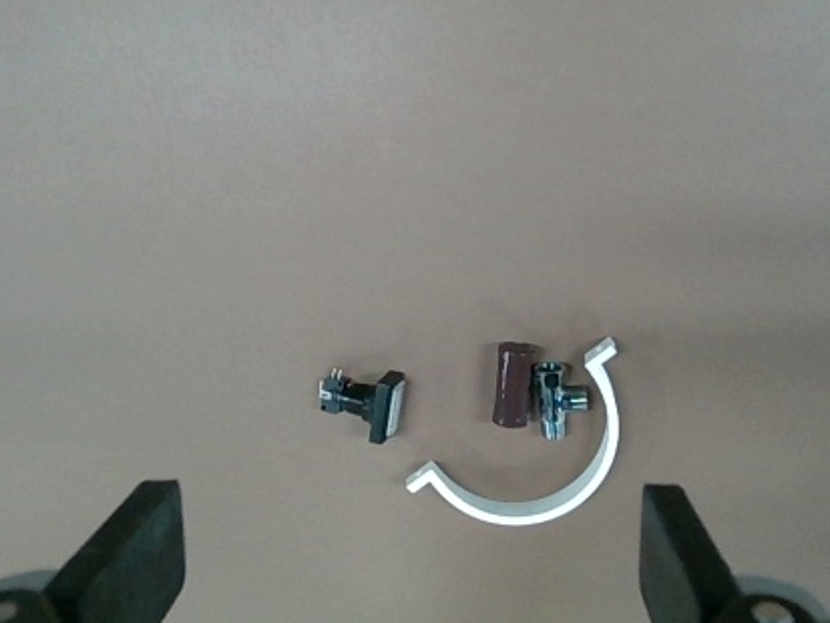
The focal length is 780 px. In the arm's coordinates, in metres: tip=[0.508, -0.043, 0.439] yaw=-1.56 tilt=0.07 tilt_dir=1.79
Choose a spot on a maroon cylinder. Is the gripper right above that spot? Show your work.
Maroon cylinder: pixel (515, 354)
Where the gripper would land: (485, 255)
Offset right in the picture ≈ 0.022 m
Offset up in the picture ≈ -0.073 m
Picture right, in the arm's axes = (cos(yaw), sin(yaw)) = (cos(-1.56), sin(-1.56)) = (0.011, -1.000)
Picture up, in the arm's axes = (-sin(yaw), cos(yaw)) = (1.000, 0.011)
Move = offset right × picture right + offset up × picture up = 0.022 × (0.011, -1.000) + (-0.073) × (1.000, 0.011) = (-0.073, -0.023) m
Goal = tip + move = (0.508, -0.043) + (-0.073, -0.023) = (0.435, -0.066) m
Length of the move = √((-0.073)² + (-0.023)²) = 0.077 m
Lined up (within 0.02 m)? 0.077 ≥ 0.02, so no
